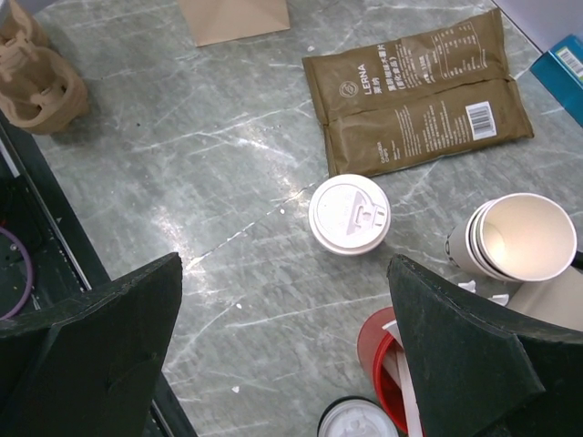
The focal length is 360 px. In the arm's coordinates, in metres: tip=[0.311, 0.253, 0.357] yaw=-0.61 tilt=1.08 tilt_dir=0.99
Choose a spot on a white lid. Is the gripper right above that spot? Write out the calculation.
White lid: at (349, 214)
Going straight down, the gripper lands at: (309, 280)
Error right in the picture ≈ 0.046 m
Error up in the picture ≈ 0.067 m
Picture right, in the arm's axes = (cos(yaw), sin(yaw)) = (cos(-0.61), sin(-0.61)) = (0.820, -0.573)
Picture up, in the arm's axes = (-sin(yaw), cos(yaw)) = (0.573, 0.820)
Move = error right · picture right + error up · picture up = 0.046 · (0.820, -0.573) + 0.067 · (0.573, 0.820) = (0.076, 0.029) m
Goal = tip + move = (0.311, 0.253) + (0.076, 0.029) = (0.387, 0.282) m
Distance to move = √(0.076² + 0.029²) = 0.081 m
Lined up (within 0.02 m)? 0.081 ≥ 0.02, so no
